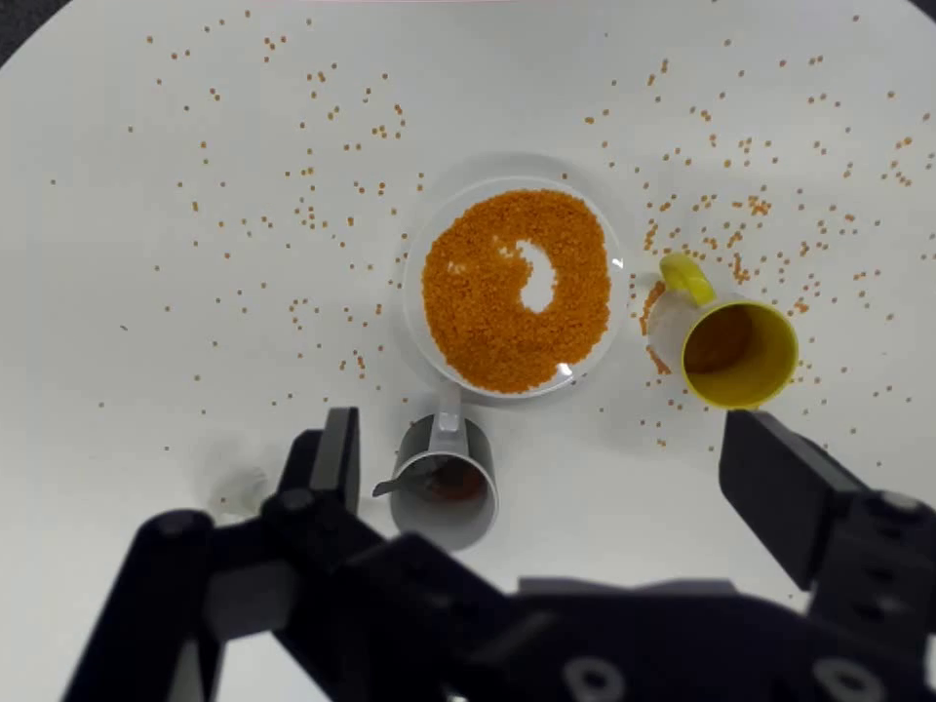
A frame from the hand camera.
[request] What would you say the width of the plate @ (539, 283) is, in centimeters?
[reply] approx. 18.9 cm
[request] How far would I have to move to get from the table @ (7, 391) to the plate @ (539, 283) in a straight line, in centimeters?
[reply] approx. 50.5 cm
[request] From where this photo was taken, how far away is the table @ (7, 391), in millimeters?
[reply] approx. 633 mm
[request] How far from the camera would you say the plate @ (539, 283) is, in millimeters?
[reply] approx. 565 mm
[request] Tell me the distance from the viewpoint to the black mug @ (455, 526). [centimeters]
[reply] approx. 54.9 cm
